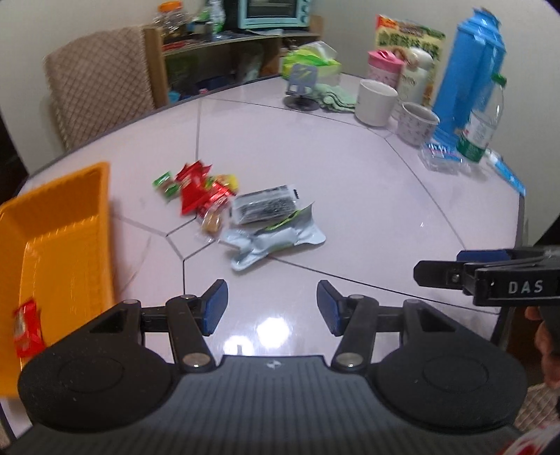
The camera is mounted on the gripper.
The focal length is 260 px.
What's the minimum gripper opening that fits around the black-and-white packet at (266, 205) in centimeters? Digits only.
4.0

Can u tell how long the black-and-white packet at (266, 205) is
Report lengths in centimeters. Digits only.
8.3

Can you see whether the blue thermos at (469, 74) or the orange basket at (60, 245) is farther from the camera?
blue thermos

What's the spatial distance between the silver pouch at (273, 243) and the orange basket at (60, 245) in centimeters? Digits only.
29.6

